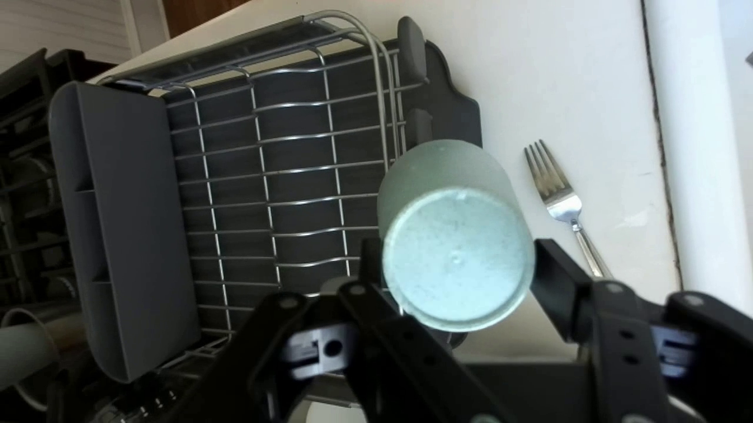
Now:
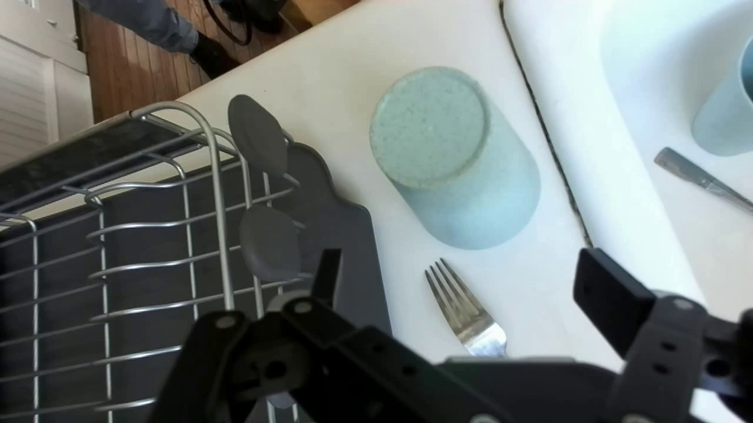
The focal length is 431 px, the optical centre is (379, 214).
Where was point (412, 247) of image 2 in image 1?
[513, 131]
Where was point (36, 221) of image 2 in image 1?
[194, 88]
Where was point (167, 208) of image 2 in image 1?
[309, 87]
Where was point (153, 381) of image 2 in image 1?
[305, 219]
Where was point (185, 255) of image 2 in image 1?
[327, 129]
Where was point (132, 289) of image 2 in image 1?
[282, 151]
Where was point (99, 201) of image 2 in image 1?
[251, 78]
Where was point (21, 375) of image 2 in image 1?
[201, 207]
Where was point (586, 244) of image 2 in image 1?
[665, 139]
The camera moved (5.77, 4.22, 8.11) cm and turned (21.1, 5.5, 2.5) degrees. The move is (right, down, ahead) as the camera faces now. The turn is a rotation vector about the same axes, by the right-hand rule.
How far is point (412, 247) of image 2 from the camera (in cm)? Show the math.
In image 1: (513, 131)
Lens distortion: small
Without the rotation = (513, 131) rotated by (-21.1, -5.5, -2.5) degrees = (468, 287)
Shift in x = 468 - 412 = 56 px
Pixels from centre = 468 - 379 = 89 px
Depth = (focal length * move right - pixels from centre * move ahead) / shift = (431 * 5.77 - 89 * 8.11) / 56 = (2486.87 - 721.79) / 56 = 1765.08 / 56 = 31.5 cm
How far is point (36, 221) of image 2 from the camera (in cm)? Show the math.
In image 1: (194, 88)
Lens distortion: small
Without the rotation = (194, 88) rotated by (-21.1, -5.5, -2.5) degrees = (148, 257)
Shift in x = 148 - 36 = 112 px
Pixels from centre = 148 - 379 = -231 px
Depth = (focal length * move right - pixels from centre * move ahead) / shift = (431 * 5.77 - (-231) * 8.11) / 112 = (2486.87 - (-1873.41)) / 112 = 4360.28 / 112 = 38.9 cm
